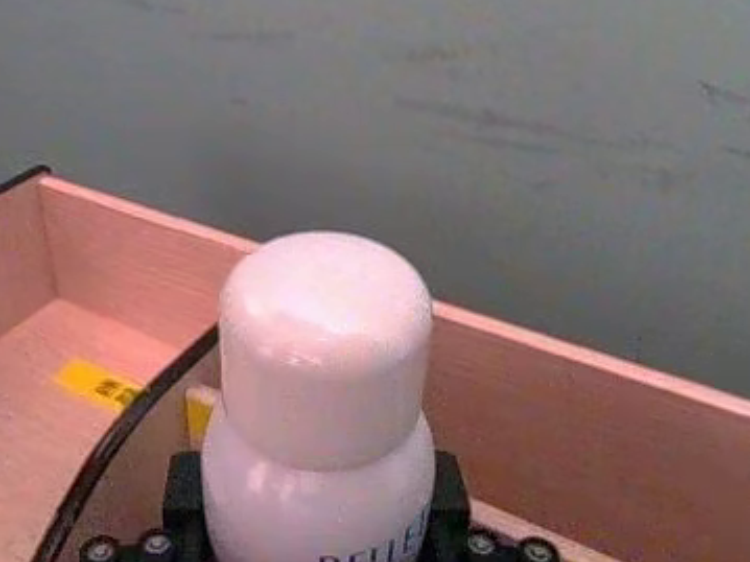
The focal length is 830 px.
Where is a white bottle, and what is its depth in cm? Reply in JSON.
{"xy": [318, 441], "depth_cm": 12.2}
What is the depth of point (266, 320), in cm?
12.0
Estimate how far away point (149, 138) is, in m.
0.388
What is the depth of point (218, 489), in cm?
13.6
